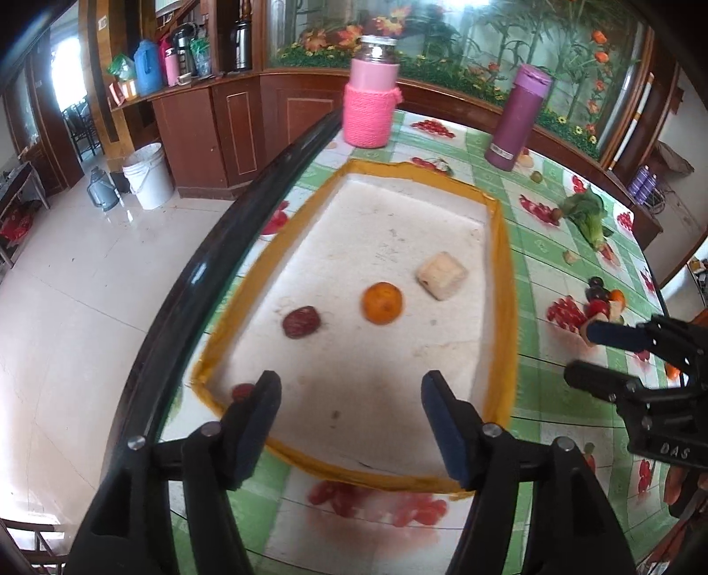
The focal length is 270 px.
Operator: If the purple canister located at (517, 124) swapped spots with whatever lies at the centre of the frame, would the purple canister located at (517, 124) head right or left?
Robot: Left
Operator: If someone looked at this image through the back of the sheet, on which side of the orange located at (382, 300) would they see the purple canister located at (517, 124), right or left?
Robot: Left
